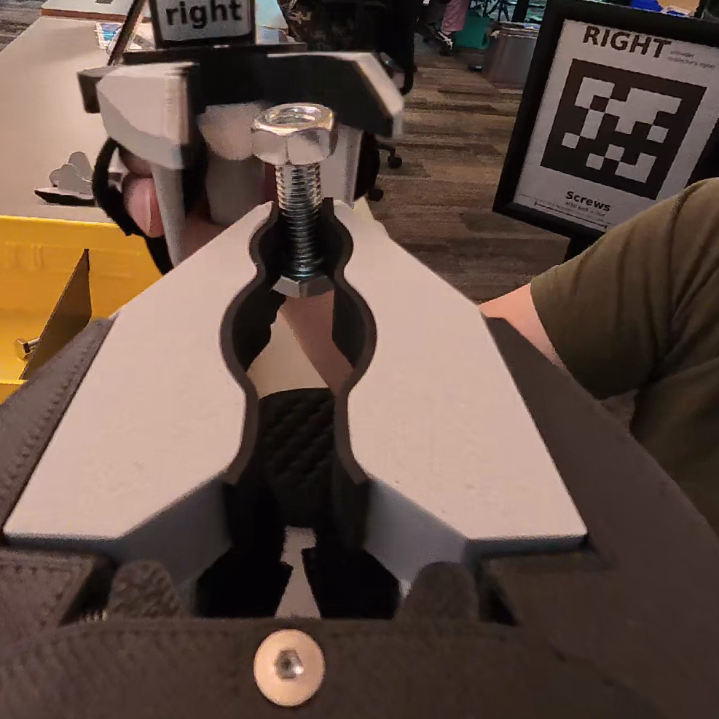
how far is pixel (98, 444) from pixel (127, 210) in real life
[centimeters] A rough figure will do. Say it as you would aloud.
Fourteen centimetres.
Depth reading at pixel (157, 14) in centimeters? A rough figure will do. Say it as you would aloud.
Twenty-two centimetres.
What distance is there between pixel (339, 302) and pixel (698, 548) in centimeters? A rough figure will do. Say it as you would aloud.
Six centimetres.
